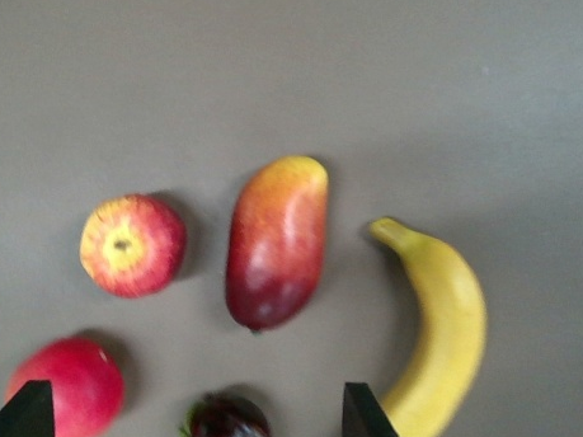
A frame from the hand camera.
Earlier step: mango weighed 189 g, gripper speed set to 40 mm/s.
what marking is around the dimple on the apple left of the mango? yellow patch with streaky edges
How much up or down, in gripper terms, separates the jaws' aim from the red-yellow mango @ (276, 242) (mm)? up: 37 mm
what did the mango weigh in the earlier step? 189 g
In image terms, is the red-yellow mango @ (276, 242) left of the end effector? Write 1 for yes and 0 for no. 0
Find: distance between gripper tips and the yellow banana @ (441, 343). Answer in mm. 223 mm
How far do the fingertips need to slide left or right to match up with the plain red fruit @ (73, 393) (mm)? left: 94 mm
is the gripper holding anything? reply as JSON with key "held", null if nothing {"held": null}
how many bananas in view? one
